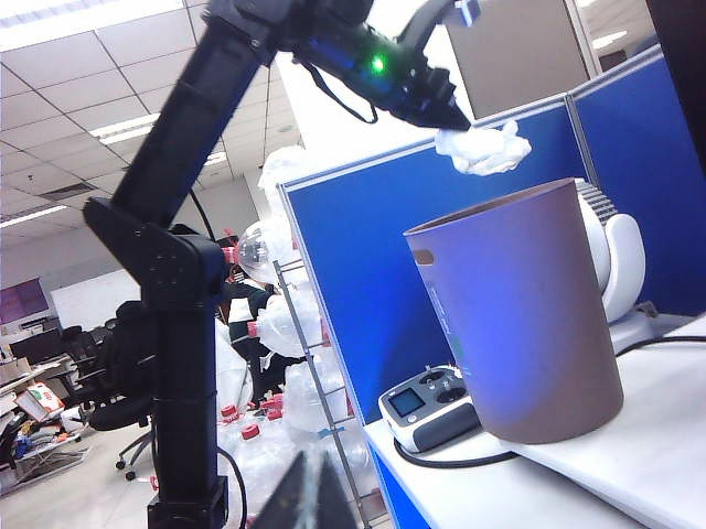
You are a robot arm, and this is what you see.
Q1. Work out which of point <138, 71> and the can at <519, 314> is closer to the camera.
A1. can at <519, 314>

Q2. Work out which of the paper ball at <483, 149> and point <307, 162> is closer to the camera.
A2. paper ball at <483, 149>

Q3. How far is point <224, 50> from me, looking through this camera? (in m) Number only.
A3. 0.446

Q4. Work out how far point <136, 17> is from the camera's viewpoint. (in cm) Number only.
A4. 296.4

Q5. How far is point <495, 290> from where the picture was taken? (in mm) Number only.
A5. 508

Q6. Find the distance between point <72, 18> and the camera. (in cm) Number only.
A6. 280.7

